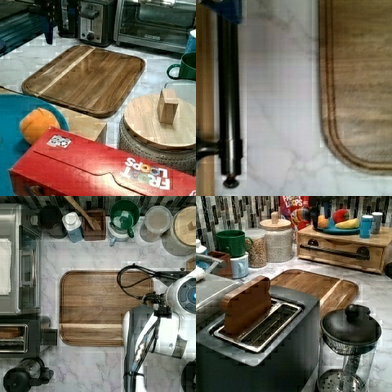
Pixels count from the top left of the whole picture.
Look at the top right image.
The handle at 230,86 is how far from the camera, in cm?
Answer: It's 30.4cm away.
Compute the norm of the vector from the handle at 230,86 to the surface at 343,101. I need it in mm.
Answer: approx 140mm
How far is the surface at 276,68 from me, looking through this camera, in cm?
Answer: 39.4cm or so.
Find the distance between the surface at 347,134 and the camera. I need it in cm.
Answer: Its depth is about 37.2cm.
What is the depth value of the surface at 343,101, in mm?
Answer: Depth: 375mm.
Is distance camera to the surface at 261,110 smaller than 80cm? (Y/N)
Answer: Y
